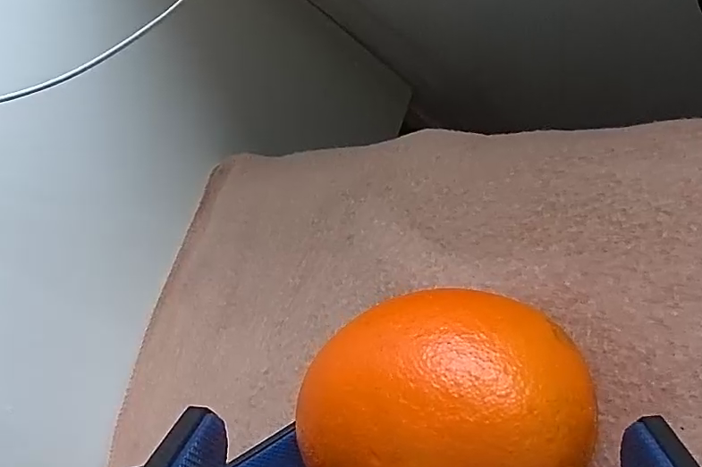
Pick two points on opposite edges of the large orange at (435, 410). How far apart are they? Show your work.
Actual size ≈ 6.6 cm
Opposite edges: (300, 389), (594, 436)
Size in the image = √((594 - 300)² + (436 - 389)²) = 298 px
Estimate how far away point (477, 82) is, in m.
0.39
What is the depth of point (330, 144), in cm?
39.0
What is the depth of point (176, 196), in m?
0.31
